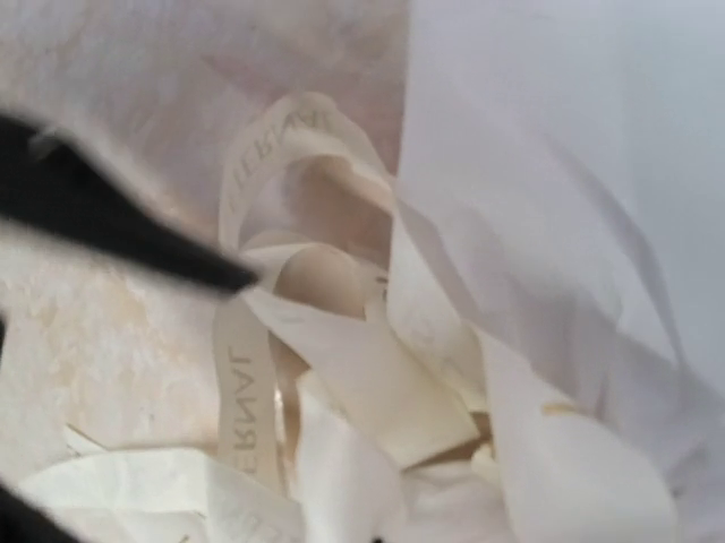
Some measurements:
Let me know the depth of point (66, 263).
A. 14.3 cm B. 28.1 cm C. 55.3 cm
B
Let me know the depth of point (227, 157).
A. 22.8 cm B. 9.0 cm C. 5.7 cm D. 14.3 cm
A
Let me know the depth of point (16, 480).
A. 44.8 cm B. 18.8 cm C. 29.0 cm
C
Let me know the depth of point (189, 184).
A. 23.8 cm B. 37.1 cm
A
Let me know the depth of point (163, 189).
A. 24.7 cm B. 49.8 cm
A
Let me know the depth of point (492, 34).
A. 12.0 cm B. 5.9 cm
A
